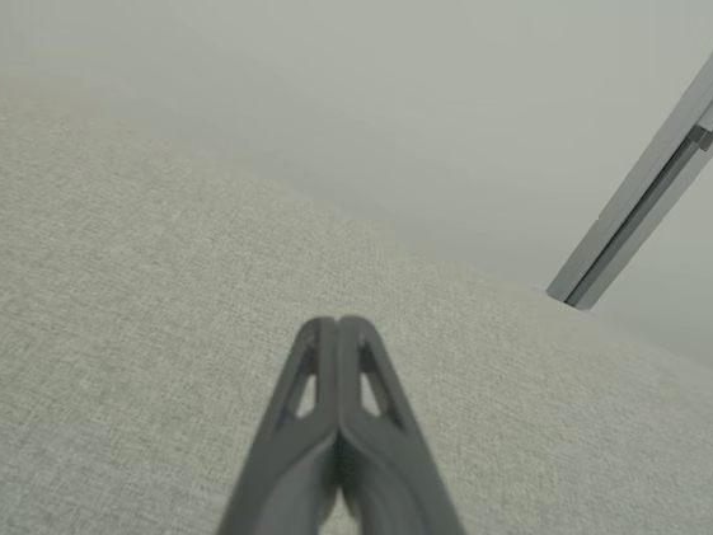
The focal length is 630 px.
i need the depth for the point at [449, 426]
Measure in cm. 28.6 cm.
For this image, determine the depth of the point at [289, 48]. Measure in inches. 27.6 in.
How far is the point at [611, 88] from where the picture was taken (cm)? 66.8 cm.
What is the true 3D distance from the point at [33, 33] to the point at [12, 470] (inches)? 27.4 in.
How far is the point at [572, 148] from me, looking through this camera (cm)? 70.3 cm.
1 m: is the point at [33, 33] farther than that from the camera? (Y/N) N.
